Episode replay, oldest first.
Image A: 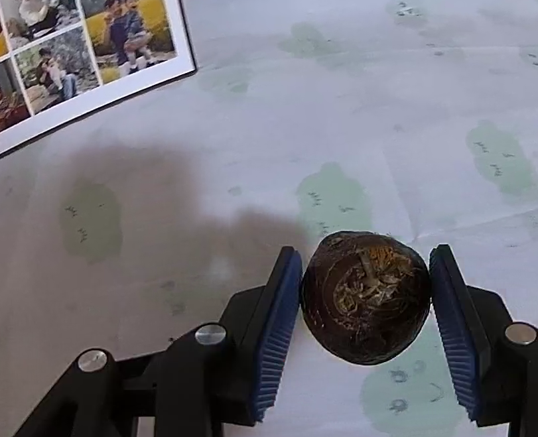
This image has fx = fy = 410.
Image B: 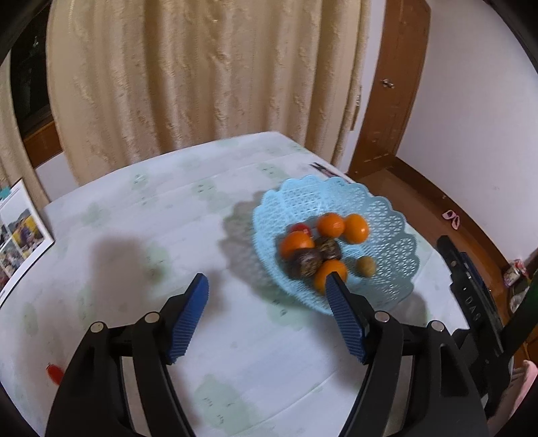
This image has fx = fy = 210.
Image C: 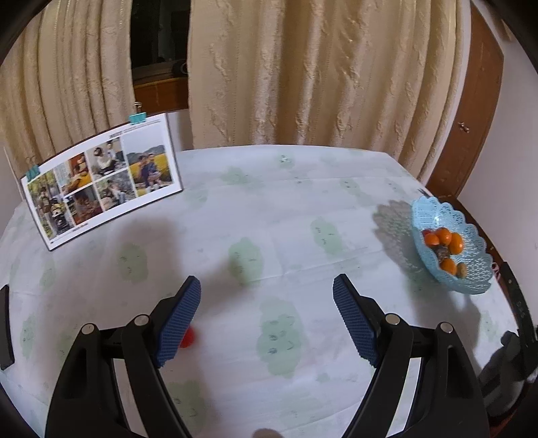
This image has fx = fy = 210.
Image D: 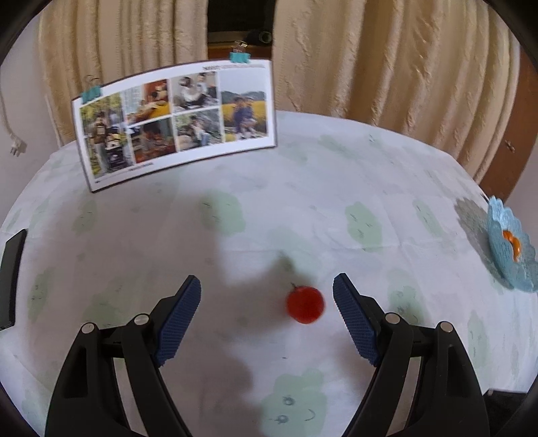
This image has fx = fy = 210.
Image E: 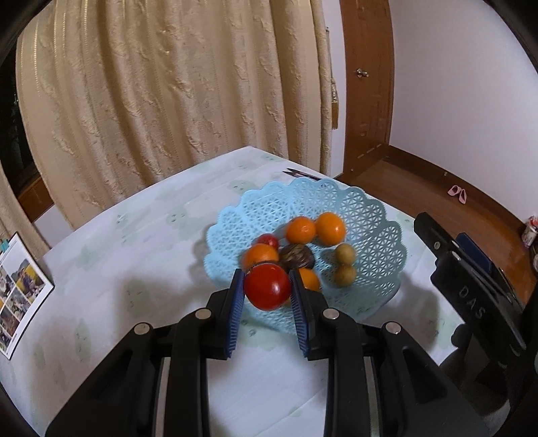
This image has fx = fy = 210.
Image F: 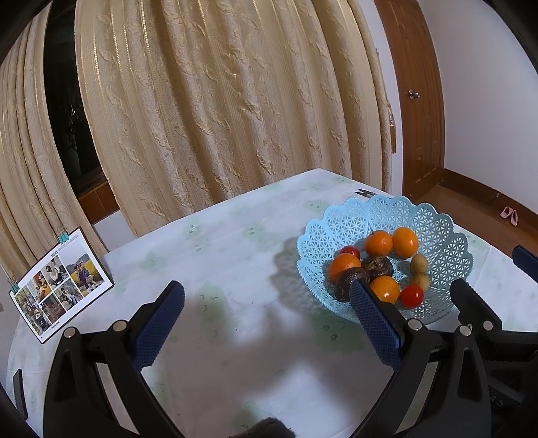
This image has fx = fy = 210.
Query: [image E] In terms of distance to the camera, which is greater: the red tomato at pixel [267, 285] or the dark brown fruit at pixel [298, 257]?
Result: dark brown fruit
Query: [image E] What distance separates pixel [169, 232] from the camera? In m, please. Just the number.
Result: 0.316
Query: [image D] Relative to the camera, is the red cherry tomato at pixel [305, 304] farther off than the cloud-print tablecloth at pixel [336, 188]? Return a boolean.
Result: false
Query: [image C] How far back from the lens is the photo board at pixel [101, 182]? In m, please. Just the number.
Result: 0.246
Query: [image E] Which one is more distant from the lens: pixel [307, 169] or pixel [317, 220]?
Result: pixel [307, 169]
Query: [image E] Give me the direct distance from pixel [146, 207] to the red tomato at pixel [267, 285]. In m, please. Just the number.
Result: 0.378
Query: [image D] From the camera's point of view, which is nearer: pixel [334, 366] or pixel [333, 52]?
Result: pixel [334, 366]
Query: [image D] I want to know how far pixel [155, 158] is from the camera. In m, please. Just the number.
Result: 0.242
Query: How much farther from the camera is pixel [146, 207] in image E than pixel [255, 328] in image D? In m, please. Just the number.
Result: 0.247
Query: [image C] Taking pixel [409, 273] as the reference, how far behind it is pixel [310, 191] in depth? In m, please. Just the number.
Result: 0.116
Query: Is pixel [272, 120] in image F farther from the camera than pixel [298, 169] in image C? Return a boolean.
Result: true
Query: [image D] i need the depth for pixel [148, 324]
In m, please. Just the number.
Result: 0.065
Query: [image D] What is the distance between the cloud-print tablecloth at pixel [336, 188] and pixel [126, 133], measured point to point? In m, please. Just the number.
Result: 0.285
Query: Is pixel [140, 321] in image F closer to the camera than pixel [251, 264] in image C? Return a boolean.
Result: true
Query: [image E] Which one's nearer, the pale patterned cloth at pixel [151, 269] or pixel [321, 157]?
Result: pale patterned cloth at pixel [151, 269]
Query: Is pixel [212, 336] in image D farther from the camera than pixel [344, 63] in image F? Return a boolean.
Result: false
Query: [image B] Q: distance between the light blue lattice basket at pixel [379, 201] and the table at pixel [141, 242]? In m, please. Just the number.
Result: 0.358
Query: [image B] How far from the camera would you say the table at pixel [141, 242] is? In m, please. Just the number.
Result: 0.258
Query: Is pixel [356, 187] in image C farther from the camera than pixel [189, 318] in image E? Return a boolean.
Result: true
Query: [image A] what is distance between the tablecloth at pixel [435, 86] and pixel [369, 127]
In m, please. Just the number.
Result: 0.077
